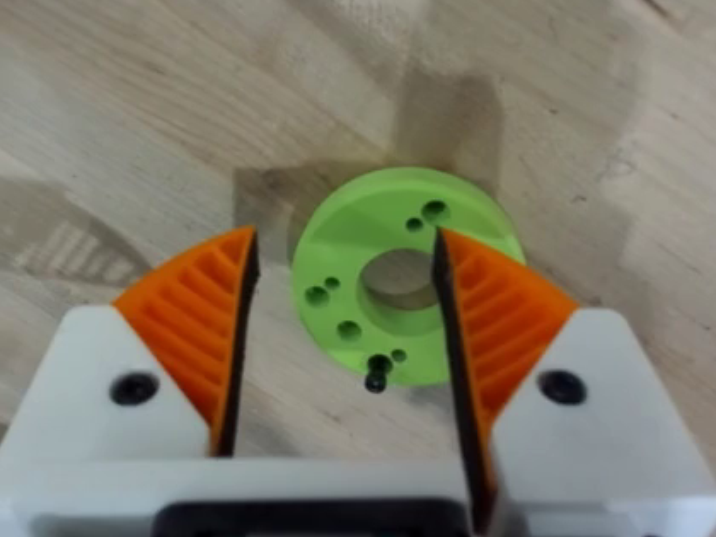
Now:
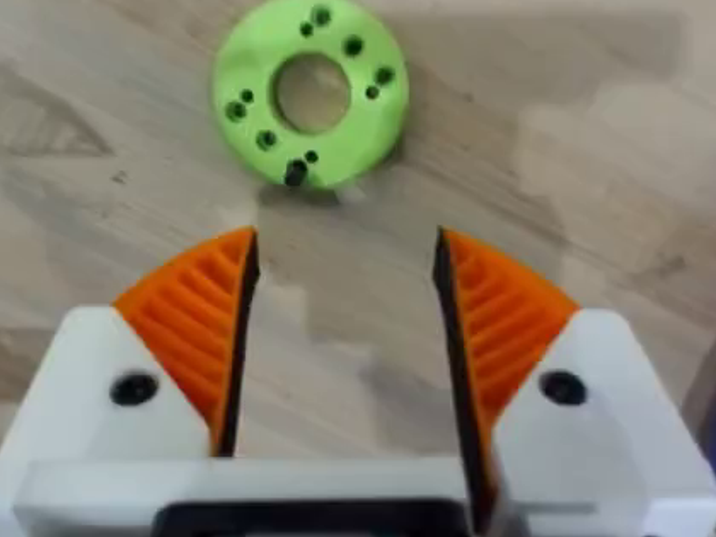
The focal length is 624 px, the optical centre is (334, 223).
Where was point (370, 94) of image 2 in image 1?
hidden
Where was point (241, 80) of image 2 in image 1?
[327, 261]
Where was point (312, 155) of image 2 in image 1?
[400, 354]
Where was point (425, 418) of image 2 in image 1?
out of view
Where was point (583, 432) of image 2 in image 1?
on the gripper
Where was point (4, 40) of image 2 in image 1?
[52, 160]
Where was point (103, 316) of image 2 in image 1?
on the gripper
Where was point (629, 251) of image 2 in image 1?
out of view
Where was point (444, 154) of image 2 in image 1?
hidden
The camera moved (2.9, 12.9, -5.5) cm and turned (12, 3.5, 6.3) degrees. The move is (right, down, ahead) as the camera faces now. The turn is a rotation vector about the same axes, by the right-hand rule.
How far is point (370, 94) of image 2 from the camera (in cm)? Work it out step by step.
In image 1: hidden, so can't triangulate
Depth ≈ 28.4 cm
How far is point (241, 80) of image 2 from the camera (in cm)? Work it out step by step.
In image 1: (327, 261)
Lens distortion: small
Without the rotation = (327, 261) rotated by (-12, -3.5, -6.3) degrees = (300, 399)
Shift in y = 399 - 80 = 319 px
Pixels from centre = 399 - 223 = 176 px
Depth = (focal length × move down - pixels from centre × move ahead) / shift = (624 × 12.9 - 176 × (-5.5)) / 319 = (8049.6 - (-968)) / 319 = 9017.6 / 319 = 28.3 cm
